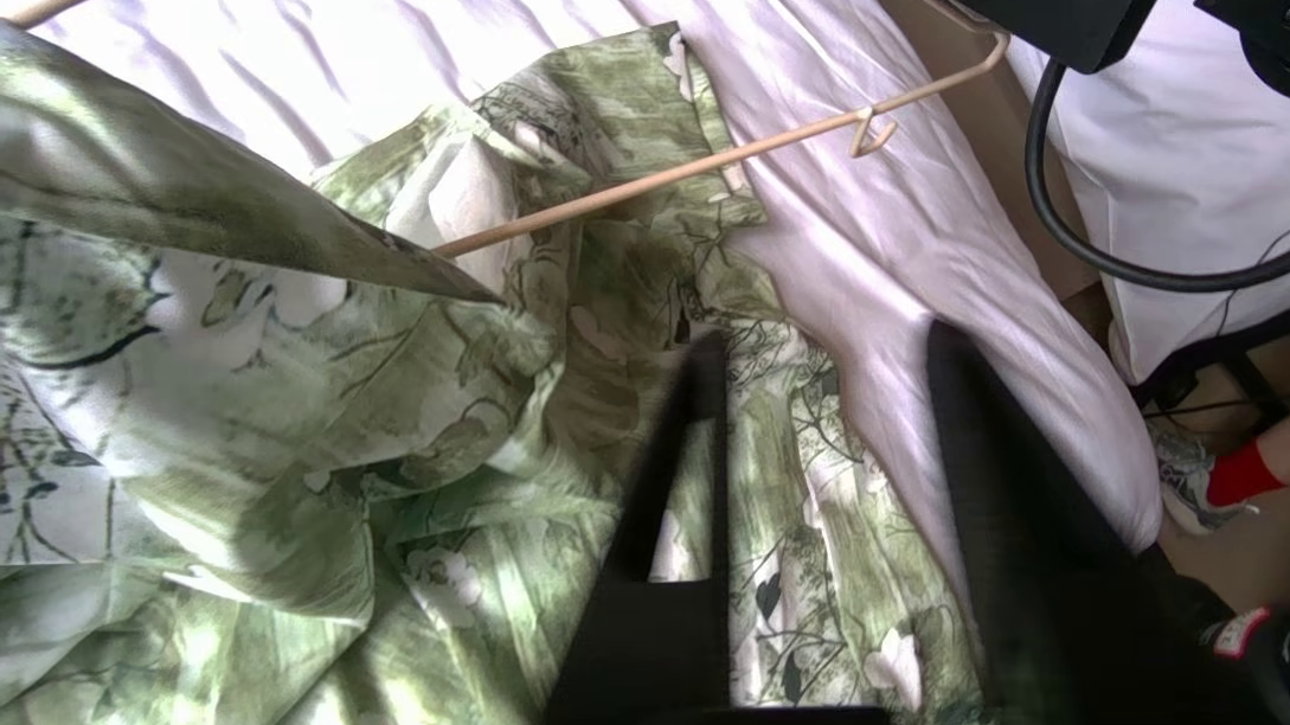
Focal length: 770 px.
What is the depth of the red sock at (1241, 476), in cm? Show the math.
True size ≈ 11.2 cm
Edge pixels: (1206, 496), (1265, 464)
Apparent size = √((1265 - 1206)² + (496 - 464)²) = 67 px
Depth = focal length · true size / apparent size = 770 · 11.2 / 67 = 128.7 cm
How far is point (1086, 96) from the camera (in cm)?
106.4
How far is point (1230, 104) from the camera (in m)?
0.955
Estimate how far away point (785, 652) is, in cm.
39.0
